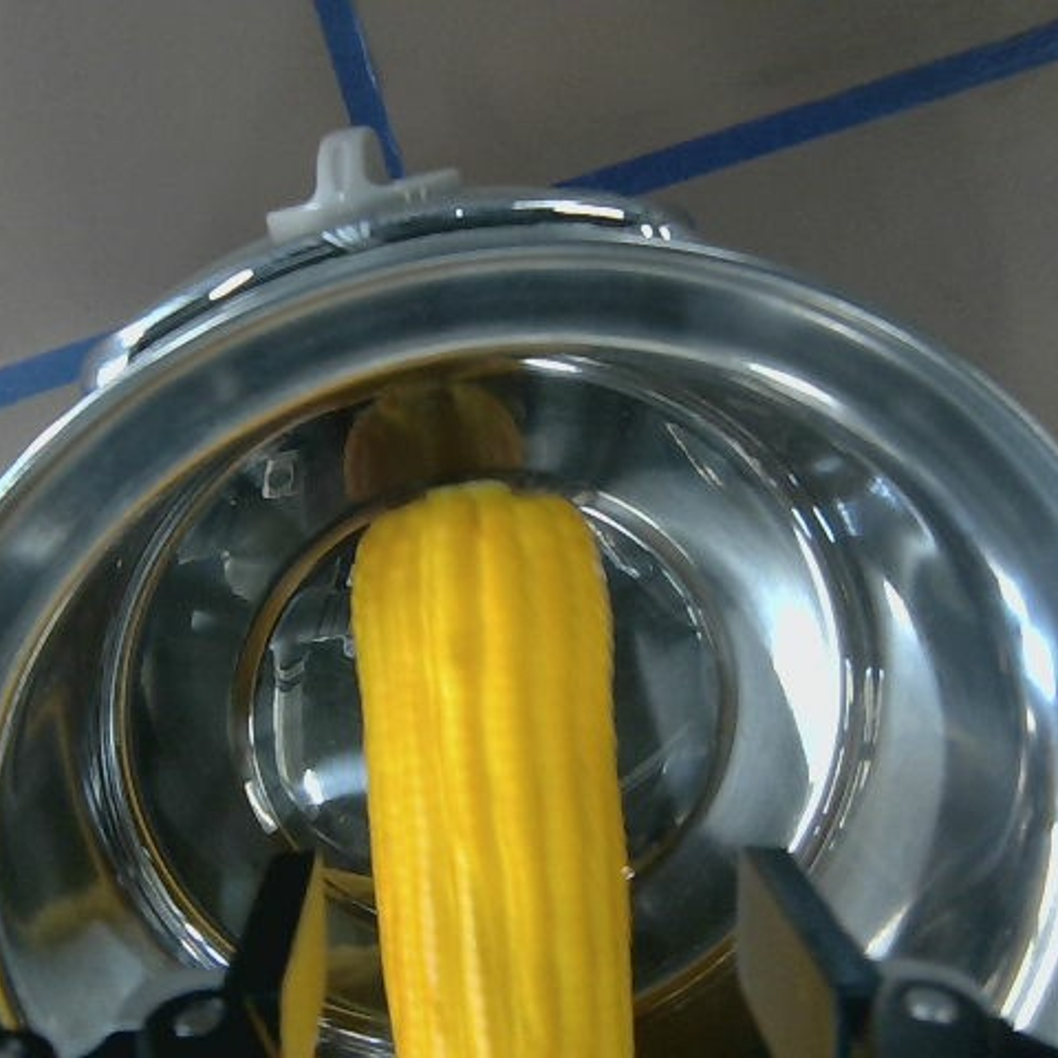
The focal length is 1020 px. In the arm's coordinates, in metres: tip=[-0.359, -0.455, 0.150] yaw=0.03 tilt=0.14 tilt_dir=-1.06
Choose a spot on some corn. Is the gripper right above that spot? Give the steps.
Corn: at (481, 618)
Going straight down, the gripper lands at: (493, 766)
Gap right in the picture ≈ -0.002 m
Gap up in the picture ≈ 0.029 m
Picture right, in the arm's axes = (cos(yaw), sin(yaw)) = (cos(0.03), sin(0.03)) = (1.000, 0.030)
Picture up, in the arm's axes = (-sin(yaw), cos(yaw)) = (-0.030, 1.000)
Move = gap right * picture right + gap up * picture up = -0.002 * (1.000, 0.030) + 0.029 * (-0.030, 1.000) = (-0.003, 0.029) m
Goal = tip + move = (-0.359, -0.455) + (-0.003, 0.029) = (-0.362, -0.426) m
Length of the move = sqrt((-0.003)^2 + 0.029^2) = 0.029 m
Lined up (within 0.02 m)? 0.029 >= 0.02, so no
